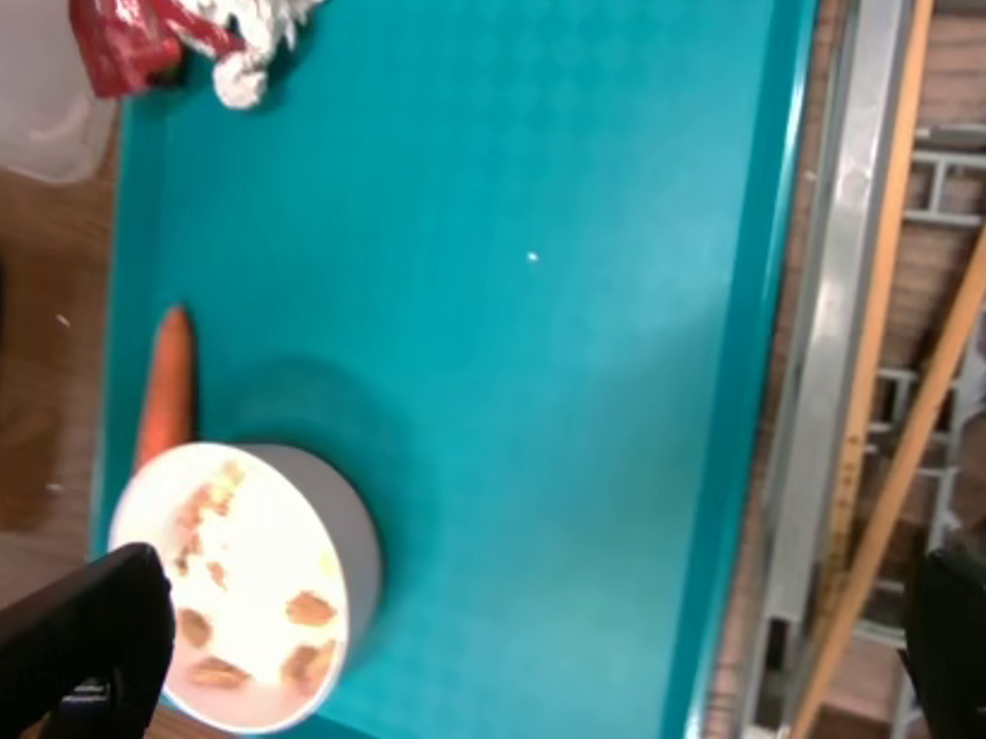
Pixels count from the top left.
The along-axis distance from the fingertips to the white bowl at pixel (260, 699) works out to 0.16 m.
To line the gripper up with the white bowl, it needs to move 0.12 m left.
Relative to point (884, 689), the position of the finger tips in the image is higher.
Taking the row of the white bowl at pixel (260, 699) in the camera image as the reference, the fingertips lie above it.
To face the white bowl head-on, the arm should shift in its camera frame down.
